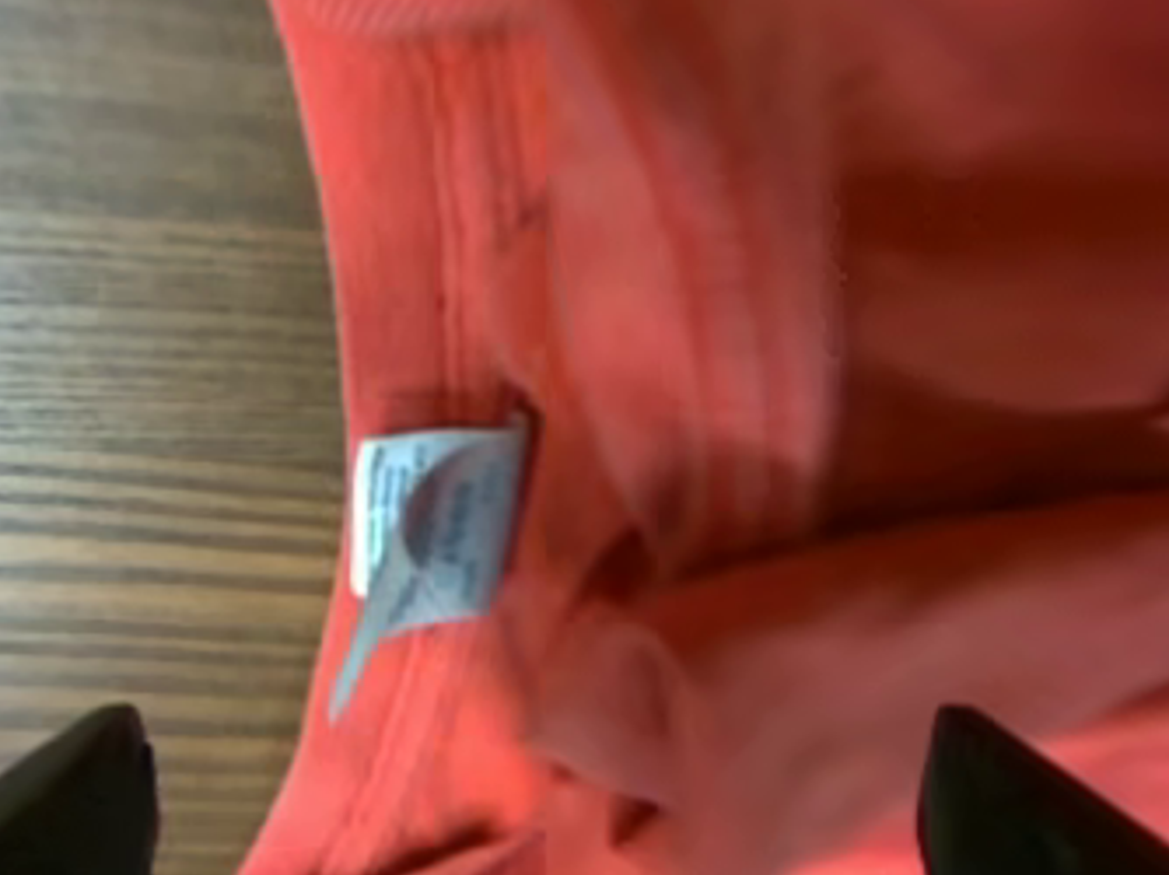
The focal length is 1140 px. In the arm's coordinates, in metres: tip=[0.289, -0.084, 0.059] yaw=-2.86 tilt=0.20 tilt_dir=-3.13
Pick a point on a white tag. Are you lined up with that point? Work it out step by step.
White tag: pixel (432, 477)
Going straight down, the gripper lands at: (443, 363)
Error right in the picture ≈ -0.002 m
Error up in the picture ≈ -0.015 m
Picture right, in the arm's axes = (cos(yaw), sin(yaw)) = (cos(-2.86), sin(-2.86)) = (-0.961, -0.278)
Picture up, in the arm's axes = (-sin(yaw), cos(yaw)) = (0.278, -0.961)
Move = error right * picture right + error up * picture up = -0.002 * (-0.961, -0.278) + (-0.015) * (0.278, -0.961) = (-0.002, 0.015) m
Goal = tip + move = (0.289, -0.084) + (-0.002, 0.015) = (0.287, -0.069) m
Distance to move = sqrt((-0.002)^2 + 0.015^2) = 0.015 m
Lined up (within 0.02 m)? 0.015 < 0.02, so yes
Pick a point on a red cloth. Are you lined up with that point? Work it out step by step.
Red cloth: pixel (1030, 239)
Going straight down, the gripper lands at: (443, 363)
Error right in the picture ≈ 0.084 m
Error up in the picture ≈ 0.013 m
Picture right, in the arm's axes = (cos(yaw), sin(yaw)) = (cos(-2.86), sin(-2.86)) = (-0.961, -0.278)
Picture up, in the arm's axes = (-sin(yaw), cos(yaw)) = (0.278, -0.961)
Move = error right * picture right + error up * picture up = 0.084 * (-0.961, -0.278) + 0.013 * (0.278, -0.961) = (-0.077, -0.036) m
Goal = tip + move = (0.289, -0.084) + (-0.077, -0.036) = (0.212, -0.120) m
Distance to move = sqrt((-0.077)^2 + (-0.036)^2) = 0.085 m
Lined up (within 0.02 m)? 0.085 >= 0.02, so no
